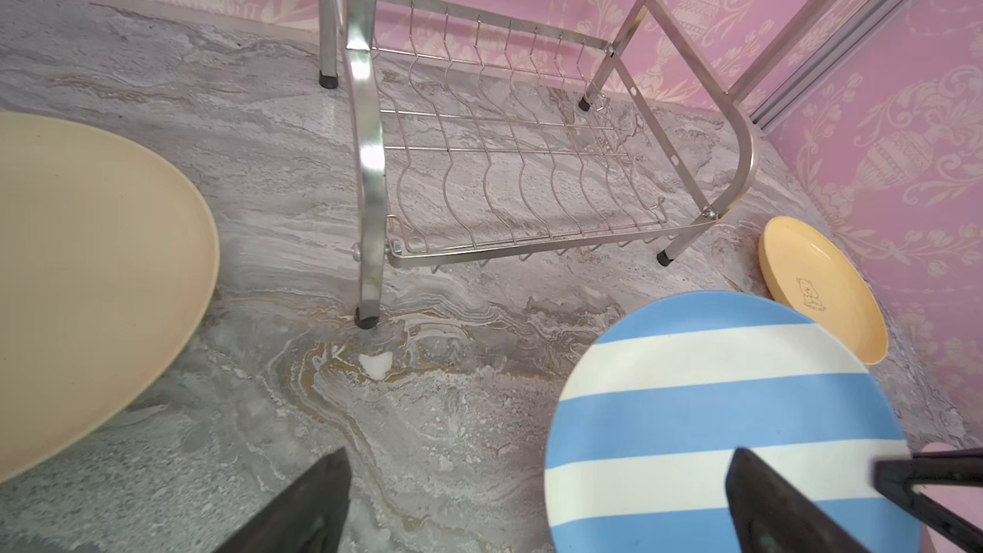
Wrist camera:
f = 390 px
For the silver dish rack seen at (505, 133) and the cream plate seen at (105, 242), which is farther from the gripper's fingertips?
The silver dish rack.
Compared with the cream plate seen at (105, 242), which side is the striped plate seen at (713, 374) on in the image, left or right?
Right.
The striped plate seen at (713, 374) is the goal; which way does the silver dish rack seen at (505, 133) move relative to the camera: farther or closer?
Closer.
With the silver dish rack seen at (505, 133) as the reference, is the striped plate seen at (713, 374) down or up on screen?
Down.
